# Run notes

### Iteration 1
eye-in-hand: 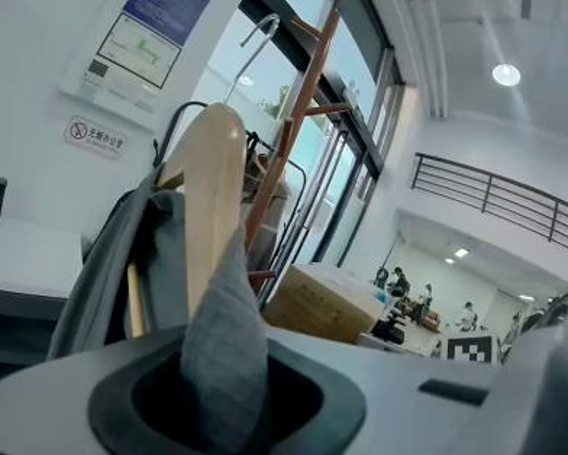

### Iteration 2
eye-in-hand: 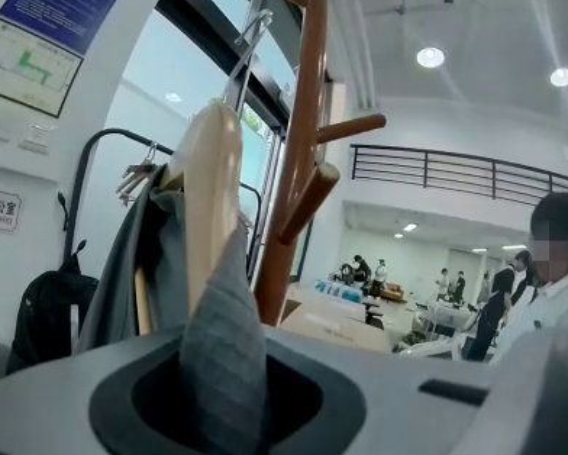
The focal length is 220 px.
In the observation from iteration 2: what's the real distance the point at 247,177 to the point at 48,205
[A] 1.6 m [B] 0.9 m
A
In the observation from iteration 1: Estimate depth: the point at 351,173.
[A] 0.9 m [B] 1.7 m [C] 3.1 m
C
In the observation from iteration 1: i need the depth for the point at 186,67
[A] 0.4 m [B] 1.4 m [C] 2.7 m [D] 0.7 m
D
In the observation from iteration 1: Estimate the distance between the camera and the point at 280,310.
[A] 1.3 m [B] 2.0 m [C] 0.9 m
C
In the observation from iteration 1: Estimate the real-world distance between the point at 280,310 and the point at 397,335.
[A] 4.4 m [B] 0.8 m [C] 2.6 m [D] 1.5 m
C
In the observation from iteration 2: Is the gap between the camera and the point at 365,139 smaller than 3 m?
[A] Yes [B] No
B
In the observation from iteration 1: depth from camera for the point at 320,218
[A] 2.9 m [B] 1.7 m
A
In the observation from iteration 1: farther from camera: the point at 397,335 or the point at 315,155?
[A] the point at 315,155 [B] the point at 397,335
B
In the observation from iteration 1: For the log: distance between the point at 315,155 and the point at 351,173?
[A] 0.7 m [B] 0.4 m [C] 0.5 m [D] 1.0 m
D
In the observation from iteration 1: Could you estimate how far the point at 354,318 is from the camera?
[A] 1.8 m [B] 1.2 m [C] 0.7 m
C
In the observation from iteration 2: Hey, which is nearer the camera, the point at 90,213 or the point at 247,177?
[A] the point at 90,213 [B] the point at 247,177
A
